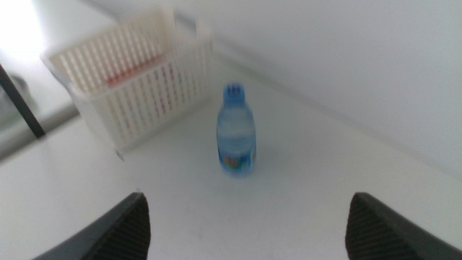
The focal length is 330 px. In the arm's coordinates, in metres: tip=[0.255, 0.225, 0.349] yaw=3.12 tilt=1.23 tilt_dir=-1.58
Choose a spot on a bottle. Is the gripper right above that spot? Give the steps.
Bottle: at (236, 131)
Where the gripper would land: below the picture
Gap right in the picture ≈ -0.007 m
Gap up in the picture ≈ 0.308 m
Picture right, in the arm's axes = (cos(yaw), sin(yaw)) = (cos(3.12), sin(3.12)) = (-1.000, 0.022)
Picture up, in the arm's axes = (-sin(yaw), cos(yaw)) = (-0.022, -1.000)
Move = gap right * picture right + gap up * picture up = -0.007 * (-1.000, 0.022) + 0.308 * (-0.022, -1.000) = (0.000, -0.308) m
Goal = tip + move = (0.255, 0.225) + (0.000, -0.308) = (0.255, -0.083) m
Length of the move = sqrt(0.000^2 + (-0.308)^2) = 0.308 m
Lined up (within 0.02 m)? 0.308 >= 0.02, so no
